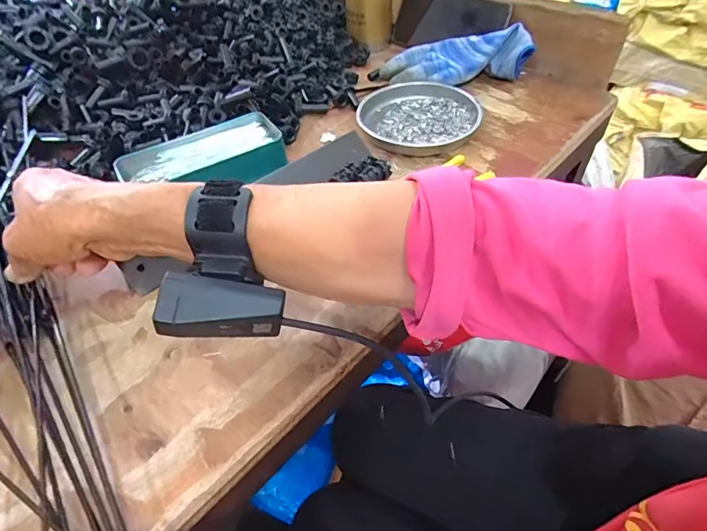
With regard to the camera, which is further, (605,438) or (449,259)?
(605,438)

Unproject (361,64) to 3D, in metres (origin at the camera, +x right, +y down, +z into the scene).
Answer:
(0.011, -0.275, 0.593)

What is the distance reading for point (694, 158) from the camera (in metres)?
0.698

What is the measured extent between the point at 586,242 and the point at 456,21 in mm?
527

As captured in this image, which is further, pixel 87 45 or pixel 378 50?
pixel 378 50

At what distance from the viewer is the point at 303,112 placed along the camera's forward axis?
508 mm

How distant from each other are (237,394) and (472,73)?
1.504 feet

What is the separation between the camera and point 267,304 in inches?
9.76

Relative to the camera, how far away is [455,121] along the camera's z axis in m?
0.487

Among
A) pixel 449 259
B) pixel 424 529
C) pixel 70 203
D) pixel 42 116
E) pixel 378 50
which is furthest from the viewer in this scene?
pixel 378 50

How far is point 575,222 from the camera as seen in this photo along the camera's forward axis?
0.204 meters

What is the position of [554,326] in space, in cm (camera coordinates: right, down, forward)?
(10.2, 3.1, 22.0)

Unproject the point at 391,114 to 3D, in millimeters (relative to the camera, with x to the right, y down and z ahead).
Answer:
(44, -177, 510)

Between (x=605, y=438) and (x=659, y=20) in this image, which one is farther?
(x=659, y=20)

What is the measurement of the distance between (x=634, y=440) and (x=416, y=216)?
315 mm

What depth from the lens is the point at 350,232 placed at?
0.229 metres

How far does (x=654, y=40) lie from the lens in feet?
4.459

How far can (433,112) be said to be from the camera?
0.506 meters

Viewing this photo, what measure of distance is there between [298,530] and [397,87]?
491mm

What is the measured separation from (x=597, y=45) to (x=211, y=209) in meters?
0.495

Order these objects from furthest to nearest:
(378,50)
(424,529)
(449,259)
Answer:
(378,50), (424,529), (449,259)

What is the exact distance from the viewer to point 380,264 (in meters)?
0.237

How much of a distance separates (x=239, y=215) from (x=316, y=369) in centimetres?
11.6
